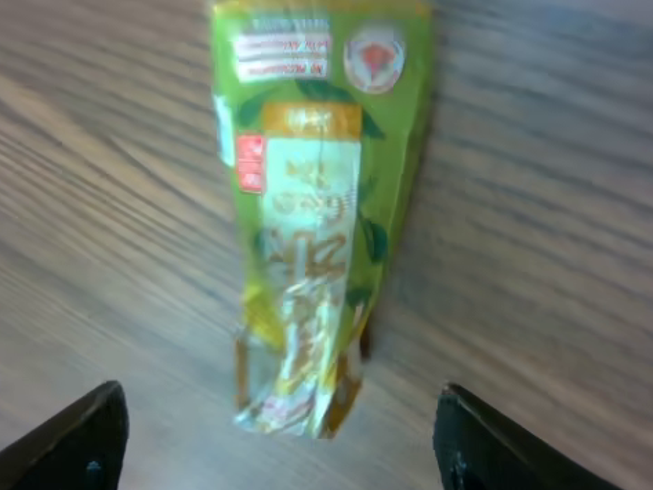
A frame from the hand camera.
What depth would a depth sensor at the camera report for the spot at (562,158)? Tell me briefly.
142 mm, roughly.
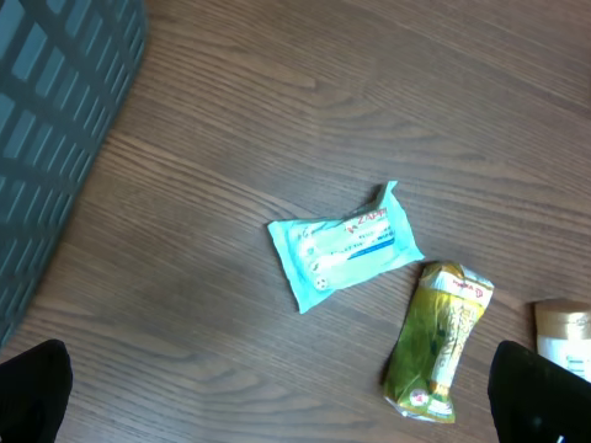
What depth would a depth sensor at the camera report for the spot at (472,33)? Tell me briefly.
416 mm, roughly.
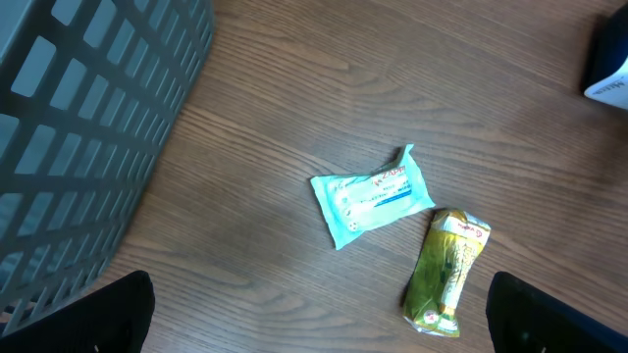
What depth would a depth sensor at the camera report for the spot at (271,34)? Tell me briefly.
380 mm, roughly.
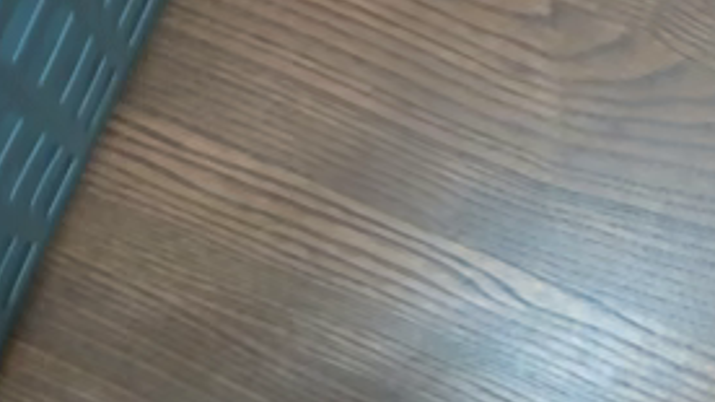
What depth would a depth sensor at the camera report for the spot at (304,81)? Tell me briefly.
388 mm, roughly.
